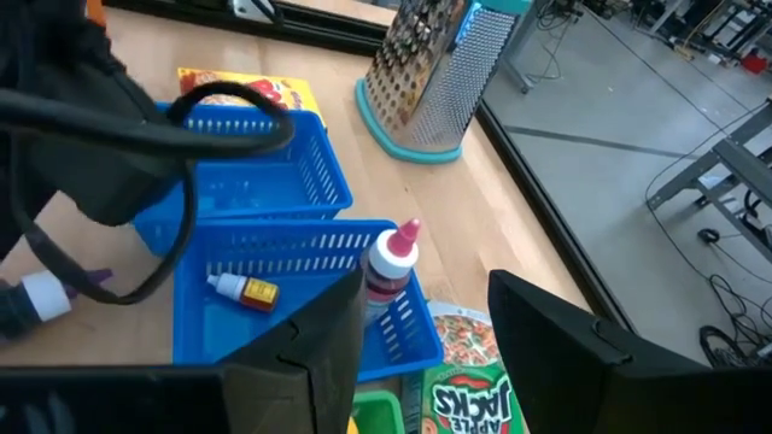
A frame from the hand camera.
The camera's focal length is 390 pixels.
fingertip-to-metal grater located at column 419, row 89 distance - 33.2cm.
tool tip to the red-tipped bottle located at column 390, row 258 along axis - 10.5cm.
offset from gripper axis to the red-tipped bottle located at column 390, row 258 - 1.0cm left, then 4.4cm down.
